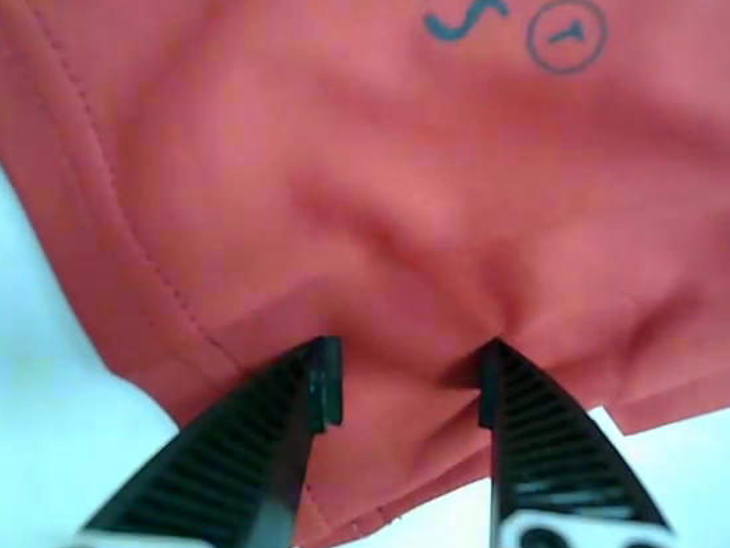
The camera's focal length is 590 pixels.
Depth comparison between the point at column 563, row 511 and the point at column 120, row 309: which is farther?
For the point at column 563, row 511 versus the point at column 120, row 309, the deeper object is the point at column 120, row 309.
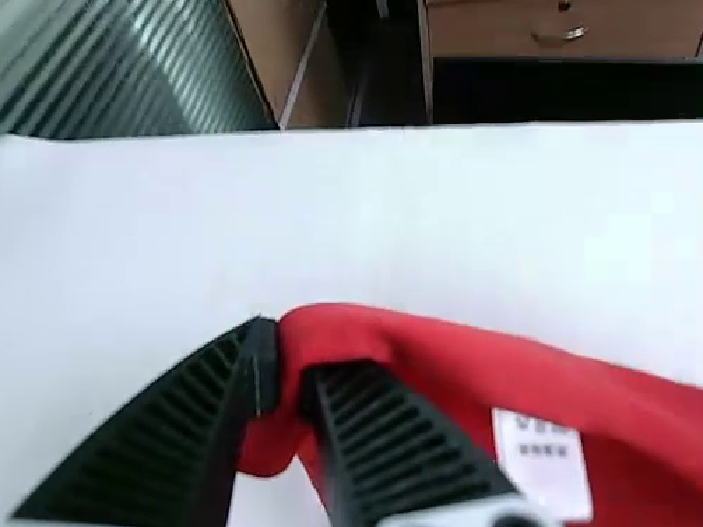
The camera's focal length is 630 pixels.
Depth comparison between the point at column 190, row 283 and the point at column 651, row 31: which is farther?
For the point at column 190, row 283 versus the point at column 651, row 31, the deeper object is the point at column 651, row 31.
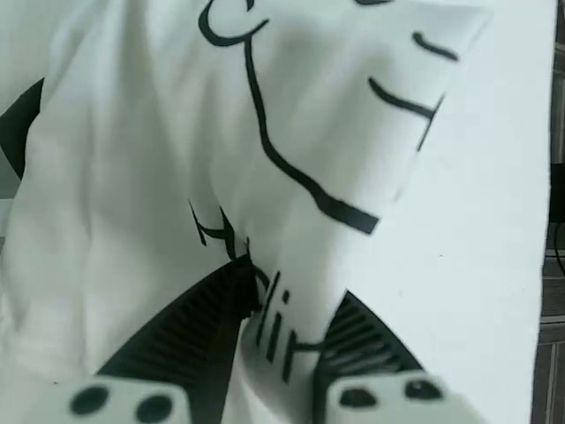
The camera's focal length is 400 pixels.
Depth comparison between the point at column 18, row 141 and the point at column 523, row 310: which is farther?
For the point at column 18, row 141 versus the point at column 523, row 310, the deeper object is the point at column 523, row 310.
